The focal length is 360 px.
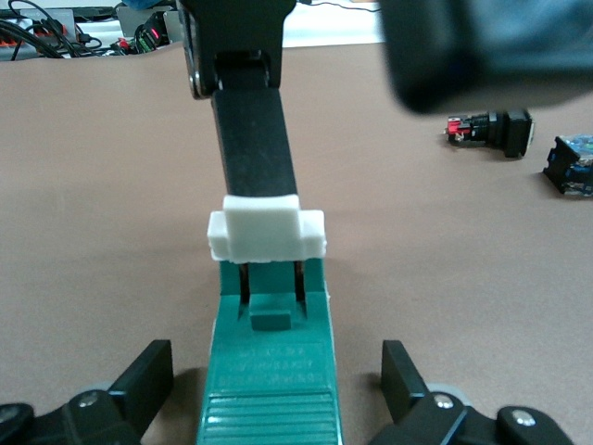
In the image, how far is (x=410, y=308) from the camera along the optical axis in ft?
0.58

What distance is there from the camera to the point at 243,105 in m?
0.13

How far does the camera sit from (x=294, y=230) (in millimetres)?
120

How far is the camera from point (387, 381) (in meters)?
0.14

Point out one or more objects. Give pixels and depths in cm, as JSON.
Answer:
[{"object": "white toggle", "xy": [265, 231], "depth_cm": 11.9}, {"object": "dark-green load switch", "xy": [273, 372], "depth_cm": 11.7}]

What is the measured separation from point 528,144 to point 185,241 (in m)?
0.27

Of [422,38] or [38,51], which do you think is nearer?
[422,38]

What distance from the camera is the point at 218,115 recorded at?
124mm

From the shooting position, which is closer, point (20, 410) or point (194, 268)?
point (20, 410)

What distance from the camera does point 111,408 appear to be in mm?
103

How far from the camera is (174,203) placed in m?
0.25

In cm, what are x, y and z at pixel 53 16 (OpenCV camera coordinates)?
(-45.4, -38.8, 65.9)

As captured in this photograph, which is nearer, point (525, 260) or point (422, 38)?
point (422, 38)

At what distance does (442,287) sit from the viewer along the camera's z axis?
185mm

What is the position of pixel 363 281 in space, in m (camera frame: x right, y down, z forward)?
(0.034, 0.029, 0.191)

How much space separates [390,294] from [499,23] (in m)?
0.14

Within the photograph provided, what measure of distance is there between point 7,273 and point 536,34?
257mm

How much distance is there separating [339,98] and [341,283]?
0.28m
